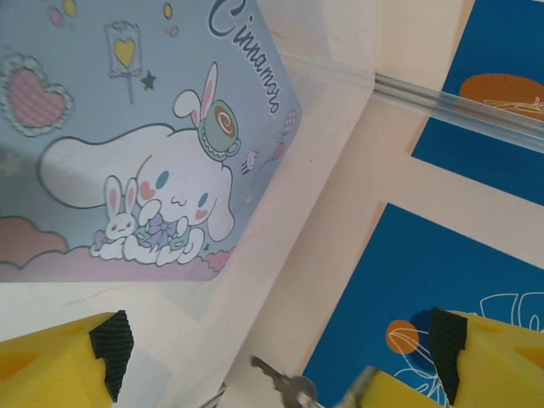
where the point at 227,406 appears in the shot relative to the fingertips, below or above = Below.
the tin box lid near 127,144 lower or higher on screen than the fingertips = Higher.
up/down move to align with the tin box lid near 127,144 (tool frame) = Up: 4.1 cm.
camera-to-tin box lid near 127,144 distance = 11.1 cm.
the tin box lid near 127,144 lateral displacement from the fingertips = Left: 5.0 cm.
